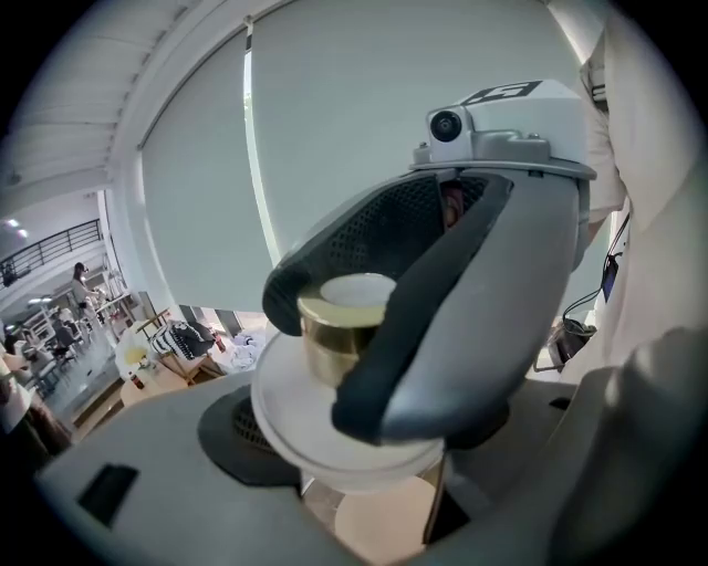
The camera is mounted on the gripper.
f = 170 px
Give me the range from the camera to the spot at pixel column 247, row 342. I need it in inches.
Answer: roughly 42.9 in
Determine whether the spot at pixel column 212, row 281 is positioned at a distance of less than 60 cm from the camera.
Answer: nope
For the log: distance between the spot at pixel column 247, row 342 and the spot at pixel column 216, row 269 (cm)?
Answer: roughly 57.8 cm
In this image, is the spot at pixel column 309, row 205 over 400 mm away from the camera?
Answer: yep
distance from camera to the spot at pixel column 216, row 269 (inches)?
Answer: roughly 35.4 in
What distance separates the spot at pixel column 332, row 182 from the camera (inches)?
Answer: roughly 23.3 in
